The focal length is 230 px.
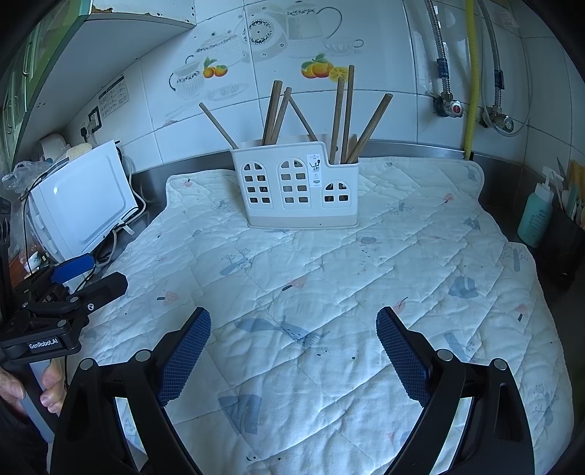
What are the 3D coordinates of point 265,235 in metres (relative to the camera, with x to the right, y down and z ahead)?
(-0.043, -0.022, 0.368)

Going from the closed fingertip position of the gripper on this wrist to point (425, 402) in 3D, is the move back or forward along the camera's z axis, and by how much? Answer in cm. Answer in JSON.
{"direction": "back", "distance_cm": 8.0}

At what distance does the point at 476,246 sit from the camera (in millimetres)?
269

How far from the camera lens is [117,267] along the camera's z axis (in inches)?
13.87

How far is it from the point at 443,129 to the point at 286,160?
352 mm

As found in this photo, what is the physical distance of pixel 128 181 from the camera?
54.0 centimetres

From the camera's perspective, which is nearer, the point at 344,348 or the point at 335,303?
the point at 344,348

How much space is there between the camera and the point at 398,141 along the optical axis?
0.389 m

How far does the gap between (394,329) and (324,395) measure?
0.401 ft

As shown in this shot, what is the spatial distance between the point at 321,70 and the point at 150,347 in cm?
53.8

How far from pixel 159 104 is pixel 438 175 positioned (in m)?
0.701

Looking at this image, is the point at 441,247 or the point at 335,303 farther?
the point at 441,247

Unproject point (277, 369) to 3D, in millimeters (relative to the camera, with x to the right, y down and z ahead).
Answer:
(-13, 112, 188)

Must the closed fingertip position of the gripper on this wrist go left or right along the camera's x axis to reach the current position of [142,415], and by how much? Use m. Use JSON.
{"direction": "left", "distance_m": 0.044}

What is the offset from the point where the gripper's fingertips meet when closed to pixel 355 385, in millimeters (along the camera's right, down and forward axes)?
(54, 82, 34)

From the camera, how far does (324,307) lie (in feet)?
0.783

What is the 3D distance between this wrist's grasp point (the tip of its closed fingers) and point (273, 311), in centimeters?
12.1

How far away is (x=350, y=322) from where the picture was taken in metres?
0.219

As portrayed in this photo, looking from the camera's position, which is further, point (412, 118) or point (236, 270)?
point (412, 118)

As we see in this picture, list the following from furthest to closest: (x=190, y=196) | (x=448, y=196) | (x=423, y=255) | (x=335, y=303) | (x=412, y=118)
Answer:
(x=190, y=196) → (x=448, y=196) → (x=412, y=118) → (x=423, y=255) → (x=335, y=303)

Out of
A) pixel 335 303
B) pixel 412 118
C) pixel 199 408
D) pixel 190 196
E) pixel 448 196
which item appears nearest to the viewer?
pixel 199 408

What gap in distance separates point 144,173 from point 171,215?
0.232 metres

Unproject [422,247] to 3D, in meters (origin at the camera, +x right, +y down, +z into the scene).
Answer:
(0.192, -0.002, 0.292)

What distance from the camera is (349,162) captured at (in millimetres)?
295

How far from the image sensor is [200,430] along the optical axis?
13.8 cm

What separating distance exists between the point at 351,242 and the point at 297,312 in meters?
0.144

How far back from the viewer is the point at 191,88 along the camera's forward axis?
0.399 metres
